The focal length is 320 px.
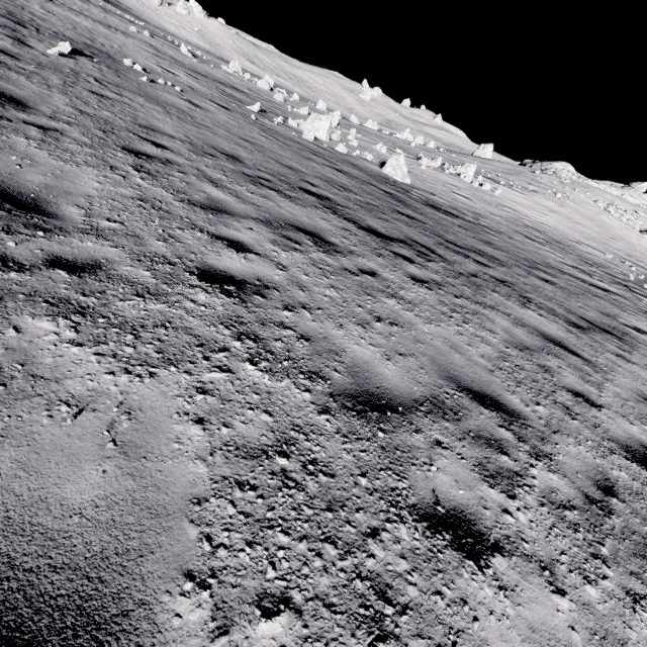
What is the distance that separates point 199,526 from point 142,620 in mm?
418

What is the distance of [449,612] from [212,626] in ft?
4.46

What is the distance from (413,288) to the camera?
5961 mm

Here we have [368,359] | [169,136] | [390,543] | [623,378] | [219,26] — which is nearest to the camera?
[390,543]

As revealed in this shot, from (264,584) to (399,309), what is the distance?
155 inches

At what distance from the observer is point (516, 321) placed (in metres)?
6.75

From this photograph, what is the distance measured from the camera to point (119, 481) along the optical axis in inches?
70.5

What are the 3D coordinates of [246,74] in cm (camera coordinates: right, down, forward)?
(-855, -2756, 3578)

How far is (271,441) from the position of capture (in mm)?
2348

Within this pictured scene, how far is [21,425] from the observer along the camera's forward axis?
1.82 meters

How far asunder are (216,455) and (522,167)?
6454 centimetres

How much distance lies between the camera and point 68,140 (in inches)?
206

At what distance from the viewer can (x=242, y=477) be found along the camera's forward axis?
2062mm

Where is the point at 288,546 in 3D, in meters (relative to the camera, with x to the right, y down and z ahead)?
(-0.20, 1.28, 1.86)

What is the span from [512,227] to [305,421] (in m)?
22.0

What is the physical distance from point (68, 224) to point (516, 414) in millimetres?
5512

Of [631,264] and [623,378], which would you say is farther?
[631,264]

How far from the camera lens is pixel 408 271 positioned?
6.64m

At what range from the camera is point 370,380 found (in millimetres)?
3338

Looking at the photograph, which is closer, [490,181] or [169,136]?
[169,136]

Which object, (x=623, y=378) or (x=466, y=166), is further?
(x=466, y=166)

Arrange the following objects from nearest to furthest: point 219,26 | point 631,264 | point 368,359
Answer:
1. point 368,359
2. point 631,264
3. point 219,26

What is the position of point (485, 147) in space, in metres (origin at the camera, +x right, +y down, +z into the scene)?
(30.50, -33.16, 60.81)
